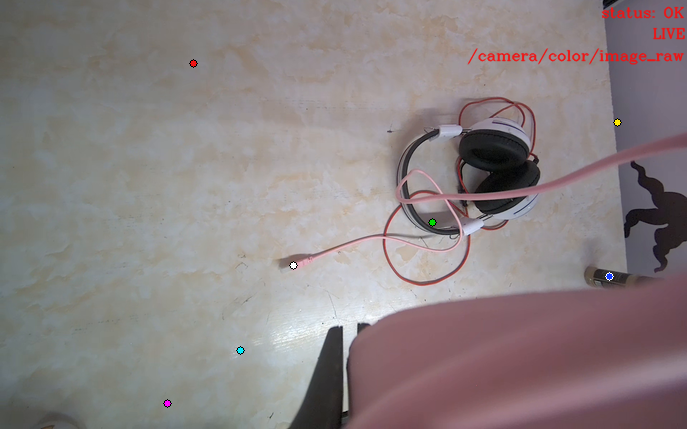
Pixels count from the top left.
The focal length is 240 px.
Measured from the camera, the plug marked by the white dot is 359mm away.
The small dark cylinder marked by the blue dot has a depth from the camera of 480mm.
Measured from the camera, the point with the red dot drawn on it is 334mm away.
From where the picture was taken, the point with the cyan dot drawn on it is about 337mm away.
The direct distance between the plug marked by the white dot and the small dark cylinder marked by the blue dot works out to 618mm.
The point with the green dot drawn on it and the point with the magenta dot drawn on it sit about 453mm from each other.
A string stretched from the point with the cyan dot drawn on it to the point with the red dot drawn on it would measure 379mm.
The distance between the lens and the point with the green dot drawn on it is 423mm.
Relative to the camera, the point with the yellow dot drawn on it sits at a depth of 588mm.
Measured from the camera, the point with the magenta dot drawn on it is 313mm away.
